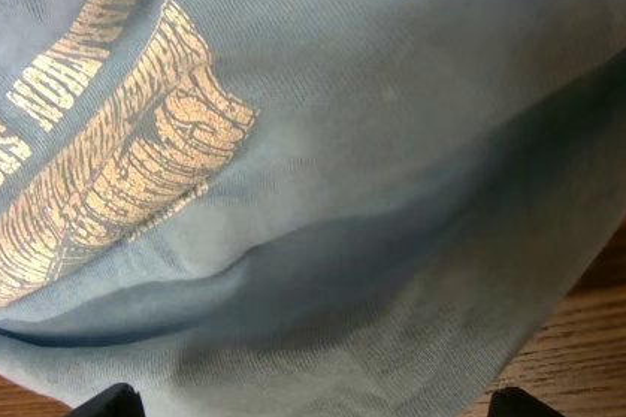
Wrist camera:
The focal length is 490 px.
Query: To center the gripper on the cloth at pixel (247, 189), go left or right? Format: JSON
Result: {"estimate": "left"}
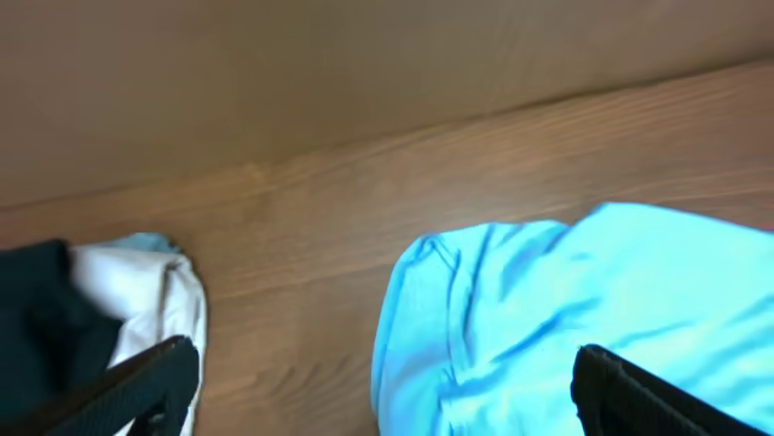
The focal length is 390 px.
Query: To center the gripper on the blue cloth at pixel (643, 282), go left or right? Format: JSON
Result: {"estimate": "right"}
